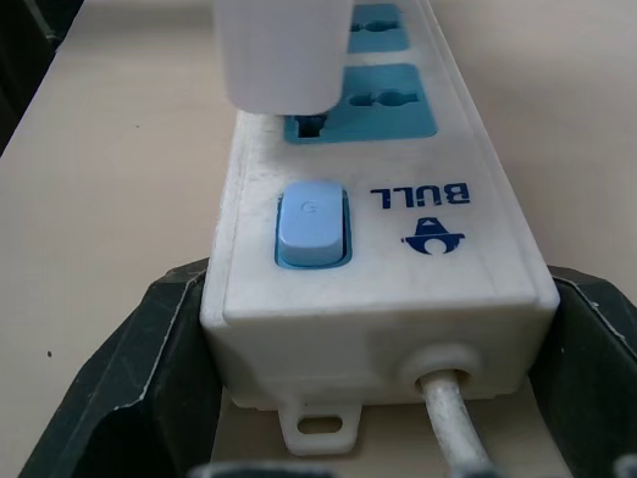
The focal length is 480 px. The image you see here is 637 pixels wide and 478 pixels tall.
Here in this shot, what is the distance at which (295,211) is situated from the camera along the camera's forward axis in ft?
0.253

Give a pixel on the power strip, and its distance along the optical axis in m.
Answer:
(367, 242), 0.077 m

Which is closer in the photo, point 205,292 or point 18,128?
point 205,292

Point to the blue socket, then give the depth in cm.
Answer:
[361,100], 10.5 cm

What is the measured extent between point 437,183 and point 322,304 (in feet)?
0.102

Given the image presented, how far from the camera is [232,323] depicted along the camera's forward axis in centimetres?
7.0

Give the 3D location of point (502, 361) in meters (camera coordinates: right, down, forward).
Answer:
(0.030, 0.020, 0.077)

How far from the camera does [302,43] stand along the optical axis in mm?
73

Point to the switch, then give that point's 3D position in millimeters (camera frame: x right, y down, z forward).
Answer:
(310, 227), at (-1, -2, 75)

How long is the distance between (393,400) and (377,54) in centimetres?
8.1

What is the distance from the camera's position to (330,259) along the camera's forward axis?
74 mm

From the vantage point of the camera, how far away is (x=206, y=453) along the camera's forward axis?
0.232ft

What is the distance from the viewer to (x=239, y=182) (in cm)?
8.8

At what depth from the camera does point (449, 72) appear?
0.113 meters

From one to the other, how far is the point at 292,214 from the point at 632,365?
5.1 cm

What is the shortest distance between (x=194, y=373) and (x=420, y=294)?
34mm

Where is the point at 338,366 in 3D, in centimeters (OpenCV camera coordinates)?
(0.3, 2.1, 7.8)

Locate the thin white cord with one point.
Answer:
[453, 424]

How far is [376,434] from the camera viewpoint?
0.285 feet

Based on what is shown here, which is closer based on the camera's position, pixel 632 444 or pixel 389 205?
pixel 632 444
